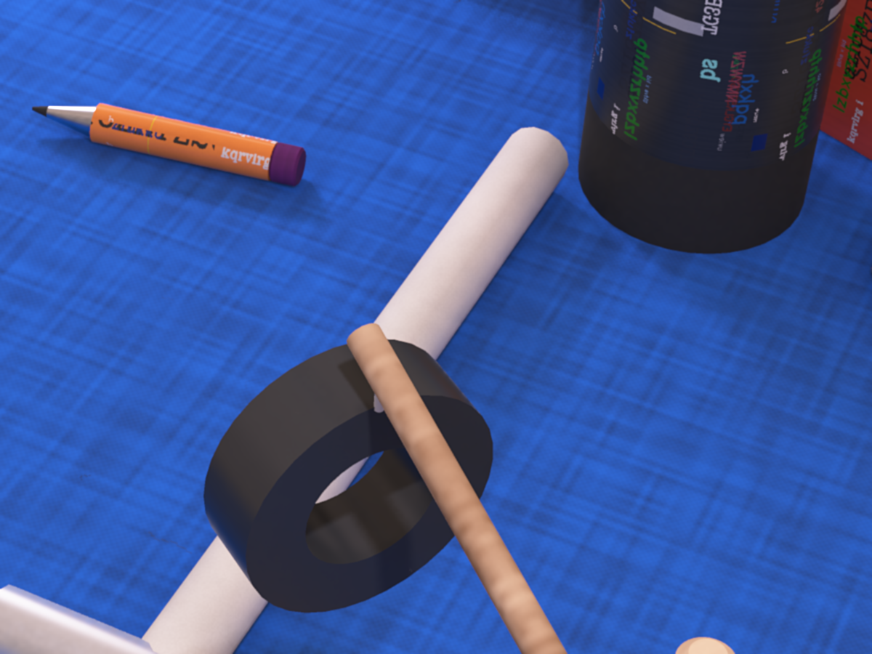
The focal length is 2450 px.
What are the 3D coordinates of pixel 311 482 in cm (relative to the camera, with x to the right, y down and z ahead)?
(-2.5, 3.2, 49.8)

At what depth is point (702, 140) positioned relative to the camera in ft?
2.876

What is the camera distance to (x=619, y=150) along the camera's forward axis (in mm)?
899

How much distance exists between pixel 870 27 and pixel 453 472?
50.3 centimetres

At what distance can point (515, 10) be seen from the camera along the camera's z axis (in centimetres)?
102.0

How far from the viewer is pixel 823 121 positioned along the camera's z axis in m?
0.968

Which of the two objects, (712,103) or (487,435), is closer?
(487,435)

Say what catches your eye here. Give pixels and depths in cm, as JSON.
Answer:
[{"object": "marker", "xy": [183, 141], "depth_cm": 92.2}]

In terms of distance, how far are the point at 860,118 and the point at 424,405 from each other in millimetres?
509

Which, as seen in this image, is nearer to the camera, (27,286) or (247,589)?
(247,589)

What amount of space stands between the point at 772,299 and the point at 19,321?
0.893 ft

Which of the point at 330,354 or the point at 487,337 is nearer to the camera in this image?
the point at 330,354

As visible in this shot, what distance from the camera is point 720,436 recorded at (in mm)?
842

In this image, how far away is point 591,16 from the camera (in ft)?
3.346

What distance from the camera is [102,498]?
80.2 cm

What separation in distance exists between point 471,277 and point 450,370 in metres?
0.034

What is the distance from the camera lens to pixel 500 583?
46.2cm

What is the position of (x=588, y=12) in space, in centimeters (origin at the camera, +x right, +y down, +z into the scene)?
(6.4, -13.1, 102.2)
